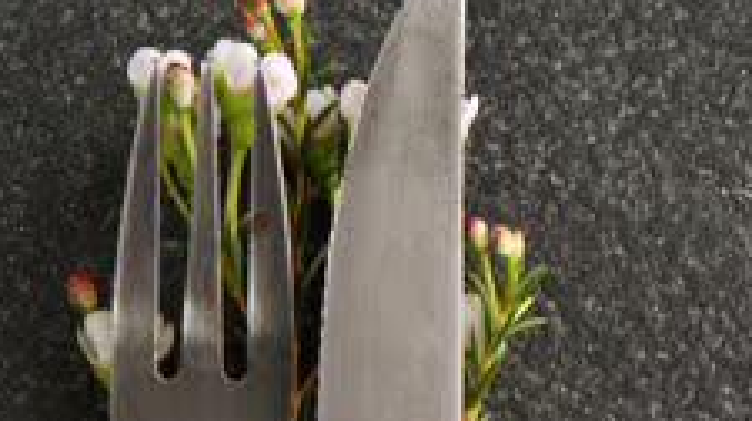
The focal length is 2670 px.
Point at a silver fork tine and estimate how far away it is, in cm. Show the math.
Position in the image: (205, 242)
Edge pixels: (202, 369), (208, 65)
Size in the image = √((208 - 202)² + (369 - 65)²) = 304 px
Actual size ≈ 4.3 cm
Distance = focal length · actual size / size in the image = 2670 · 4.3 / 304 = 37.8 cm
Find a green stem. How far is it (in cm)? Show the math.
Position in the image: (232, 222)
Edge pixels: (235, 152), (235, 292)
Size in the image = 292 - 152 = 140 px
Actual size ≈ 2.0 cm
Distance = focal length · actual size / size in the image = 2670 · 2.0 / 140 = 38.1 cm
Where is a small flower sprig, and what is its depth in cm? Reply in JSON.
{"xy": [492, 315], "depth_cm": 38.8}
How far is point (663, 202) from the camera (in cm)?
40.3
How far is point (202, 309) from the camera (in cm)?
37.8
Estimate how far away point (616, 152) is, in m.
0.405
